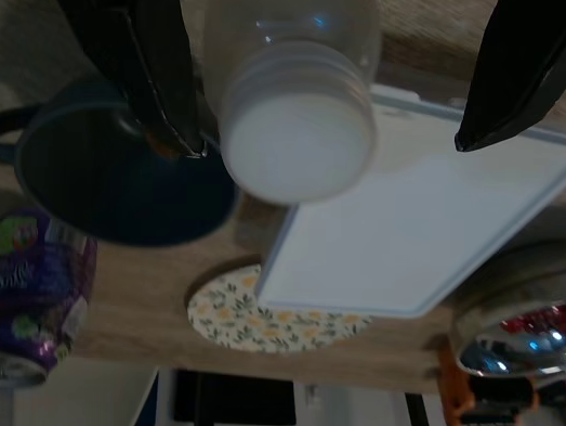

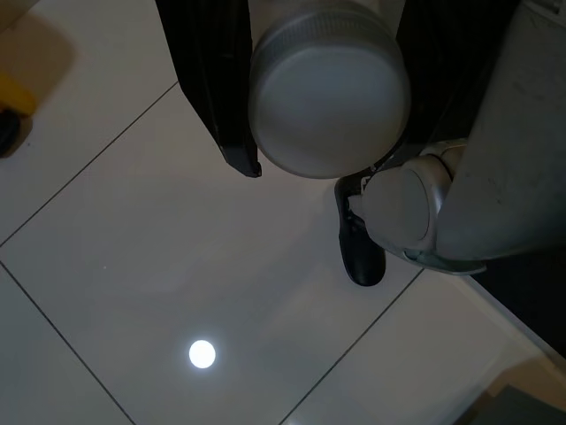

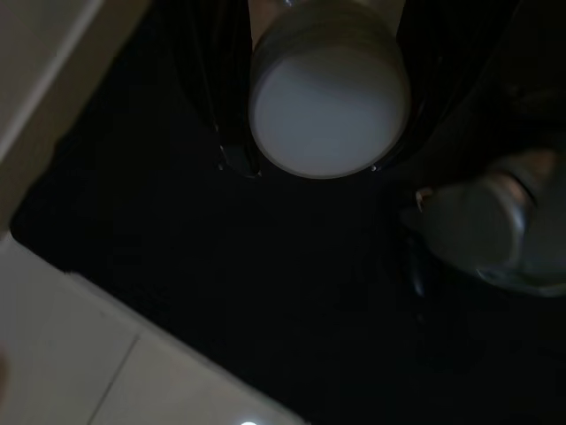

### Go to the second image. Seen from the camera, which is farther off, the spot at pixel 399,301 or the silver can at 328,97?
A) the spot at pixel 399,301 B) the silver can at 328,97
A) the spot at pixel 399,301

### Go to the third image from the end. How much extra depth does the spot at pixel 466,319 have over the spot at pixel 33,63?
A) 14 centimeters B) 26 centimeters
A) 14 centimeters

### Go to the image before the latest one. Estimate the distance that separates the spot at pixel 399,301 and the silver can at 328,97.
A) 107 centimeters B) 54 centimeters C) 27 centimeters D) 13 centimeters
B) 54 centimeters

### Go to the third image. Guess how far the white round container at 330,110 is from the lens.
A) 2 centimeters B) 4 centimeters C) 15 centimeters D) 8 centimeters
D) 8 centimeters

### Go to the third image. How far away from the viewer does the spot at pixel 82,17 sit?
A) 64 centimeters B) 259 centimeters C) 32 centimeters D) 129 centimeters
A) 64 centimeters

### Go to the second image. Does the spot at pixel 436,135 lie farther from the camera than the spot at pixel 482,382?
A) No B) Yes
A) No

